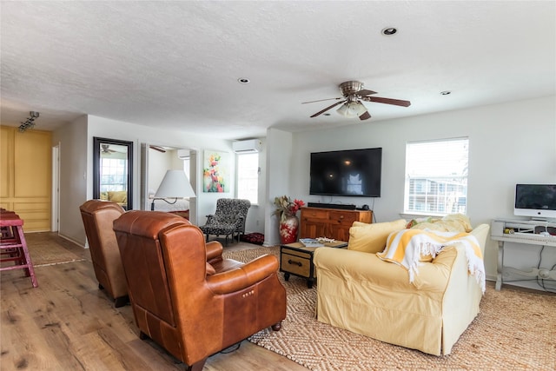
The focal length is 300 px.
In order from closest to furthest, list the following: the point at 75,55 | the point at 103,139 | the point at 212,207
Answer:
the point at 75,55, the point at 103,139, the point at 212,207

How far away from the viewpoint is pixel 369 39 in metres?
2.34

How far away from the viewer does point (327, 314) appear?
253 cm

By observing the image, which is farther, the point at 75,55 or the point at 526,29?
the point at 75,55

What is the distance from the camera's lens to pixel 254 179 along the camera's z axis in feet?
23.7

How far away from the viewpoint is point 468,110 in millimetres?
4203

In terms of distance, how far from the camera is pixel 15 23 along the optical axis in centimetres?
217

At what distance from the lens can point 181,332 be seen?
1722 mm

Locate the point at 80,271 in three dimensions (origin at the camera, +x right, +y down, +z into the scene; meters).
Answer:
(-2.64, 1.15, 3.96)

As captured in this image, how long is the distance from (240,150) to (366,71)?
15.1ft

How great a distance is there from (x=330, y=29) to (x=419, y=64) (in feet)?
3.65

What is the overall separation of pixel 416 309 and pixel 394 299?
15 cm

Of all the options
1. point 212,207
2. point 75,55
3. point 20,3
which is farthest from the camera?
point 212,207

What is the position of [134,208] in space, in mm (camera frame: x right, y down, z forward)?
(-2713, 443, 5598)

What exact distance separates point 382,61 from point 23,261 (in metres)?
4.74

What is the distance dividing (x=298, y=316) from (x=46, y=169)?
742cm

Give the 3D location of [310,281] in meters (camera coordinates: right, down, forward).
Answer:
(0.38, 1.12, 3.45)

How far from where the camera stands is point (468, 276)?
2336 millimetres

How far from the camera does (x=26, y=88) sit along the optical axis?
12.1 feet

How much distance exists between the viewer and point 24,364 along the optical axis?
6.33ft

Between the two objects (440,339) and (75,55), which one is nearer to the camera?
(440,339)

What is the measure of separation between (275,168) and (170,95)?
8.75 feet

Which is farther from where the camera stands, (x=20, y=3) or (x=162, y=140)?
(x=162, y=140)
